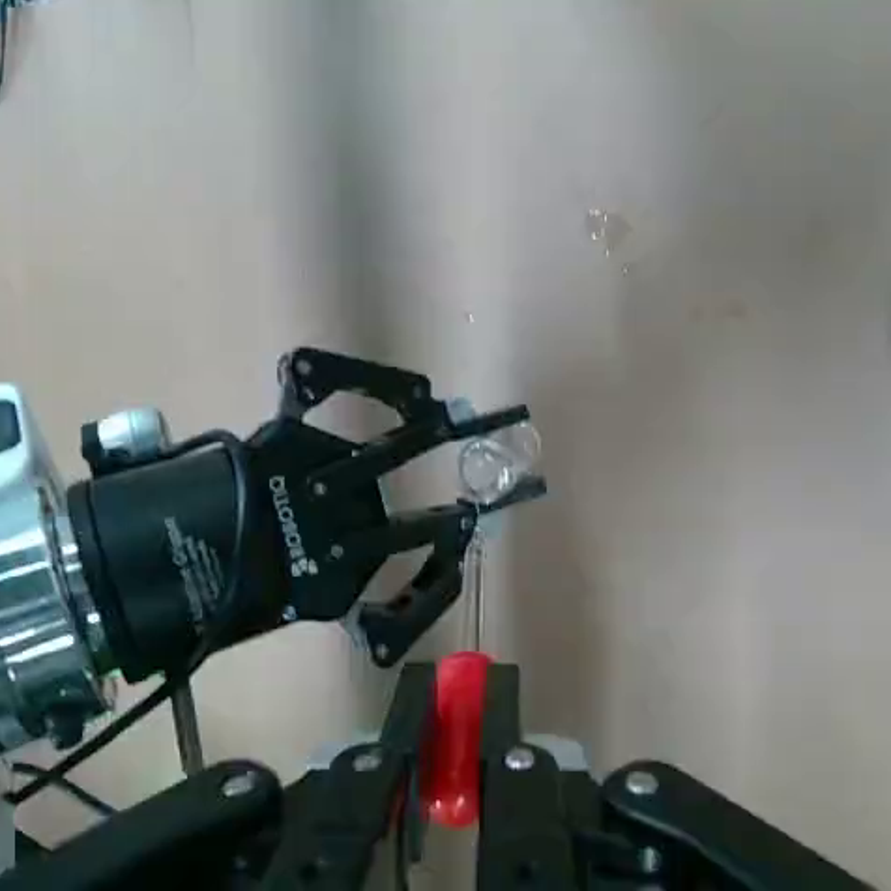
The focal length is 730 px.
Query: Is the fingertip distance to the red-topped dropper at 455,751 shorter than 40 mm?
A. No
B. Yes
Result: B. Yes
